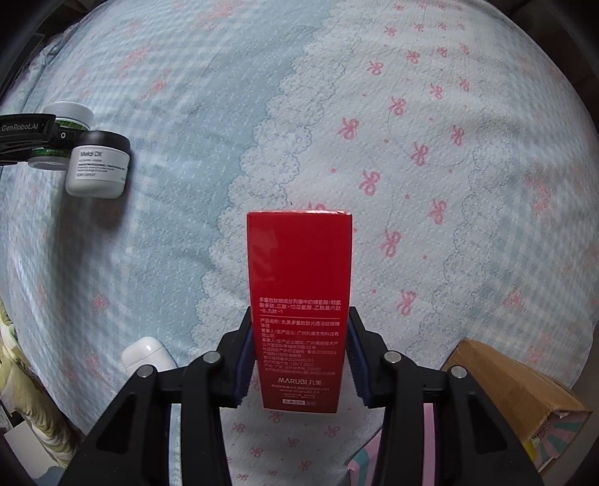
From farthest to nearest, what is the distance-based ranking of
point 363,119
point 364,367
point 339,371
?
1. point 363,119
2. point 339,371
3. point 364,367

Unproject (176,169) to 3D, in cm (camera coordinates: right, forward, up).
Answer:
(-8.3, 13.1, 5.7)

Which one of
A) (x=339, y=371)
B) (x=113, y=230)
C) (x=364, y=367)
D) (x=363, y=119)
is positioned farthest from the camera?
(x=113, y=230)

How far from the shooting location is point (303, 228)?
0.271ft

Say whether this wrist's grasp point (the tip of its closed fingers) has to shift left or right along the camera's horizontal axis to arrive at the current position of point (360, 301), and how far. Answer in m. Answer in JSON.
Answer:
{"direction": "right", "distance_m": 0.034}

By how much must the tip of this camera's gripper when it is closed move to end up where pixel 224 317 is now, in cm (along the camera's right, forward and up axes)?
(-4.9, 0.8, -0.4)

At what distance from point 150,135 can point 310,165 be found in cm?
12.7

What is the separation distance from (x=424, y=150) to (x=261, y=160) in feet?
0.332

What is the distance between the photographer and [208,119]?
0.127m

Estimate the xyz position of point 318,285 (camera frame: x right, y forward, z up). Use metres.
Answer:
(0.007, 0.086, -0.012)

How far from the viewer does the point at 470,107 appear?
0.354ft

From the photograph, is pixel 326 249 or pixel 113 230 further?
pixel 113 230

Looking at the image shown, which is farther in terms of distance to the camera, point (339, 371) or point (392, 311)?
point (392, 311)

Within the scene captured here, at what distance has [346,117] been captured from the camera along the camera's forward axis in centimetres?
12.0

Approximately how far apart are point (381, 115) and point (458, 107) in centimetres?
6.7

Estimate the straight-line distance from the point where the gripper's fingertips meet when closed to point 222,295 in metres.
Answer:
0.051

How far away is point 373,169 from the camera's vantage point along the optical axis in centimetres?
12.1

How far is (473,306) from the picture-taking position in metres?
0.120

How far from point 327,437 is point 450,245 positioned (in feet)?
0.551

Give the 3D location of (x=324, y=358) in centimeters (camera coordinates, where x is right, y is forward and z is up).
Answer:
(1.0, 9.1, -4.5)

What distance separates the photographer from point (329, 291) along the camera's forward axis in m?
0.086

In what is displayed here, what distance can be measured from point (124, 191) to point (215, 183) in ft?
0.282

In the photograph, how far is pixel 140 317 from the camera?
14.3 cm

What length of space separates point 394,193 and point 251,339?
4.22 inches

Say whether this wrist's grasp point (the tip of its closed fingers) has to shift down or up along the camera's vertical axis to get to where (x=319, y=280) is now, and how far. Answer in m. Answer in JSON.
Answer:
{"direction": "up", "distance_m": 0.027}

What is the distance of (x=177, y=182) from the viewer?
0.434 ft
